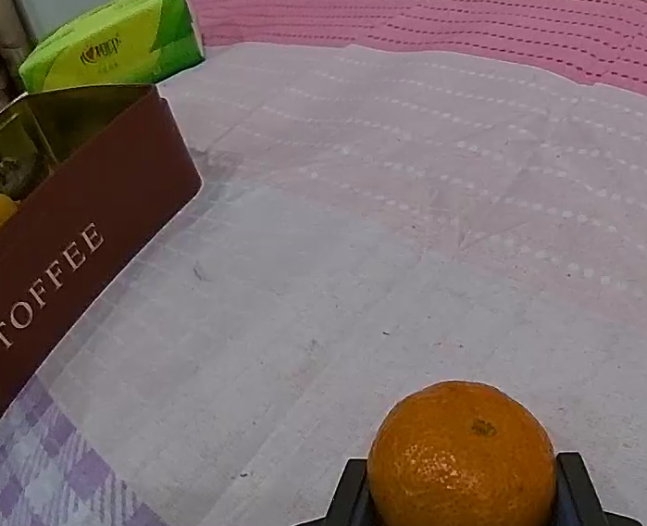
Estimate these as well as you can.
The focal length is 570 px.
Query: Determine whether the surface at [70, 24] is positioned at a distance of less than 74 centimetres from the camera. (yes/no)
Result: yes
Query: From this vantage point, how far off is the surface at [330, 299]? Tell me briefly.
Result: The z-distance from the camera to the surface at [330, 299] is 18.2 centimetres.
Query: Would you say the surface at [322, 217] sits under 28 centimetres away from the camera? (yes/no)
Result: yes
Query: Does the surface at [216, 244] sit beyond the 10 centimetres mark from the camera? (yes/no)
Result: yes
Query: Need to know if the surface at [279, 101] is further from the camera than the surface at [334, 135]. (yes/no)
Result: yes
